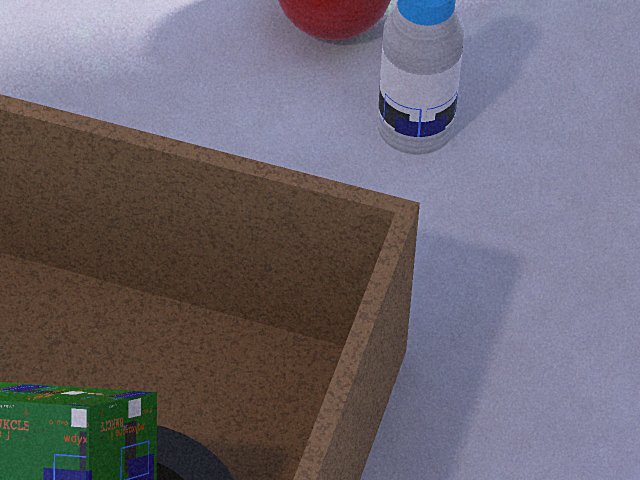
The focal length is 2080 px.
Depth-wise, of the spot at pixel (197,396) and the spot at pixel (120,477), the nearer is the spot at pixel (120,477).
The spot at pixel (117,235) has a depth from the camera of 104.0 cm.
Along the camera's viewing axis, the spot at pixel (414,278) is 108.5 cm out.
